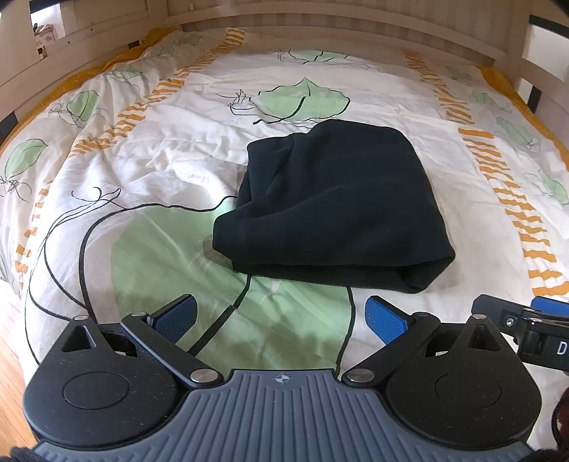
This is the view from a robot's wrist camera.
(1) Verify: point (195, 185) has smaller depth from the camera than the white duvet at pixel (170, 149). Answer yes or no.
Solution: yes
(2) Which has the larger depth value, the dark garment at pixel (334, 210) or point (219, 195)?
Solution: point (219, 195)
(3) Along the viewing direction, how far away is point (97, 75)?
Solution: 61.5 centimeters
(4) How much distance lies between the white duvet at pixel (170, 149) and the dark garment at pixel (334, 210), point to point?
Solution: 32.5 centimeters
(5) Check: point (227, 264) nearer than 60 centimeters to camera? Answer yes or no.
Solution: yes
